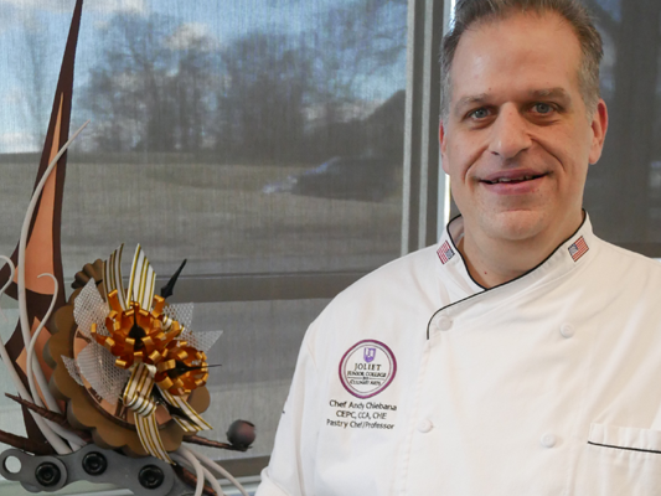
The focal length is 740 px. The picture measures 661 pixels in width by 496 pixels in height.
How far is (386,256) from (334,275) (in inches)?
5.6

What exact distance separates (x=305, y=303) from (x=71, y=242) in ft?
1.78

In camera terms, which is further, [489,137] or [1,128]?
[1,128]

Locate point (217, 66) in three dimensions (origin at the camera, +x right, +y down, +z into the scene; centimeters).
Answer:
(-24, -39, 159)

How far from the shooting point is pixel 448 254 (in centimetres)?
114

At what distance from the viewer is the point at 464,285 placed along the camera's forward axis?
1.11 metres

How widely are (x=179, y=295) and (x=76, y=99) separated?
46 centimetres

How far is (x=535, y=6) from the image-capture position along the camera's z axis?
100 centimetres

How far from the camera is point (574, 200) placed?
1024 mm

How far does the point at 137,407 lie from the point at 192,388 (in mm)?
97

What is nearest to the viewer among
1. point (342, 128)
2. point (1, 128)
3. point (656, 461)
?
point (656, 461)

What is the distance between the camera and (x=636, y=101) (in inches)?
80.9

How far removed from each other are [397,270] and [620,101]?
115cm

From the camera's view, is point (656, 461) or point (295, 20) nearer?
point (656, 461)

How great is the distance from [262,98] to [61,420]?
85 centimetres

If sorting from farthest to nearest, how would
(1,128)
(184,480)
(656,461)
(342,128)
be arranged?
(342,128) > (1,128) > (184,480) > (656,461)

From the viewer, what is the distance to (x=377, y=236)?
1.78 meters

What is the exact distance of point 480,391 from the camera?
1023 millimetres

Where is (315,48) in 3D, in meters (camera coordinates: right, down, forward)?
(-0.03, -0.45, 1.68)

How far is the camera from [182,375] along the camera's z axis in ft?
3.64

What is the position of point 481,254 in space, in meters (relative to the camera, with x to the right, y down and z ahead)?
(0.22, 0.01, 1.08)

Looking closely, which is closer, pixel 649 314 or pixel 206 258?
pixel 649 314

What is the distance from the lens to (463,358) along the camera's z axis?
1.06 m
